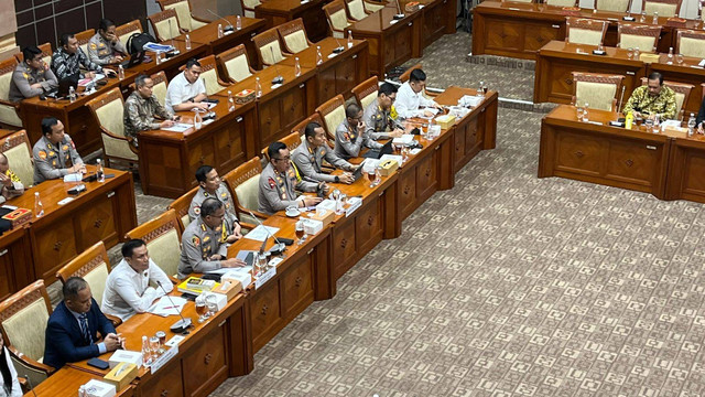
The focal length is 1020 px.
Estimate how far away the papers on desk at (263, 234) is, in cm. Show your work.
Edge pixels: (243, 238), (279, 228)
Physical size across the view ≈ 30.5 cm
Apparent size = √((279 − 243)² + (238 − 228)²) = 37 px
Depth = focal length × physical size / apparent size = 1020 × 30.5 / 37 = 840.8 cm
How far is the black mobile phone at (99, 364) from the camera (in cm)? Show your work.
Edge pixels: (87, 360), (109, 368)
Physical size across the view ≈ 14.7 cm
Apparent size = √((109 − 87)² + (368 − 360)²) = 23 px
Depth = focal length × physical size / apparent size = 1020 × 14.7 / 23 = 651.9 cm
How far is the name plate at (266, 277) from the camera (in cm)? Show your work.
Edge pixels: (254, 285), (276, 268)
Physical size across the view ≈ 21.1 cm
Apparent size = √((276 − 254)² + (285 − 268)²) = 28 px
Depth = focal length × physical size / apparent size = 1020 × 21.1 / 28 = 768.6 cm
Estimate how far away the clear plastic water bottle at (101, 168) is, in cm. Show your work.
Edge pixels: (98, 158), (101, 182)
Physical size across the view ≈ 22.0 cm
Apparent size = √((101 − 98)² + (182 − 158)²) = 24 px
Depth = focal length × physical size / apparent size = 1020 × 22.0 / 24 = 935.0 cm
